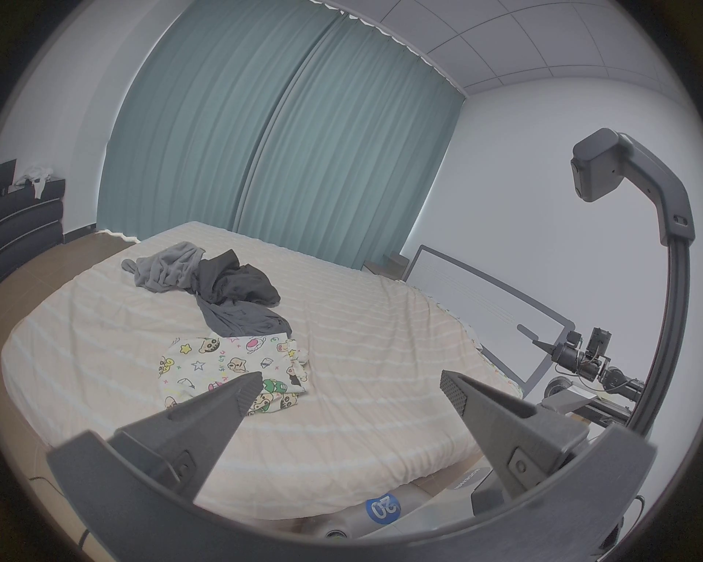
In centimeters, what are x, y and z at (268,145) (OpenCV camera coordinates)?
(-69.1, -114.0, 130.7)

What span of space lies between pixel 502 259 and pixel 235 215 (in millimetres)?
2149

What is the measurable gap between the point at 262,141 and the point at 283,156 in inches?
8.90

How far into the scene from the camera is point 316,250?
6.125 feet

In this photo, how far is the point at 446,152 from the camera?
1.810 m

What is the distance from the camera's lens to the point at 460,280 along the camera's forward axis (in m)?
1.371

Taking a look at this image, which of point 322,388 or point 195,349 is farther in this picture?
point 322,388

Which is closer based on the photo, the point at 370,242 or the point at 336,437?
the point at 336,437

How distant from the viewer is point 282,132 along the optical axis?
1.309 metres

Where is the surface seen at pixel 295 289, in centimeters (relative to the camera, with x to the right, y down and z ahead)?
(-26.3, 3.8, 87.7)

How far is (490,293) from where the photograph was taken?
112.2cm

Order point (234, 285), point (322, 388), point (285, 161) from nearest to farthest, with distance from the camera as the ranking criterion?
point (322, 388) < point (234, 285) < point (285, 161)

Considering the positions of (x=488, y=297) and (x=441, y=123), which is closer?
(x=488, y=297)

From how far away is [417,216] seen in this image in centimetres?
206.3

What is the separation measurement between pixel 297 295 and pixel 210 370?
0.545 metres

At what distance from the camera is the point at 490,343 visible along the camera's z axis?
3.395 ft

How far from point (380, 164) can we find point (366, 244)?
0.850 metres

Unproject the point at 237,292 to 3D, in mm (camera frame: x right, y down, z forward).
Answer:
(-350, 34, 534)

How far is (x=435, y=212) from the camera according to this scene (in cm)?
182.5

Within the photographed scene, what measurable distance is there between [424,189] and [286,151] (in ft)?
4.957

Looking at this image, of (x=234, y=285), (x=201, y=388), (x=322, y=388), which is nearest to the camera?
(x=201, y=388)

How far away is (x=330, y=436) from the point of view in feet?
1.035

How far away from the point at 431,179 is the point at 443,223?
649mm
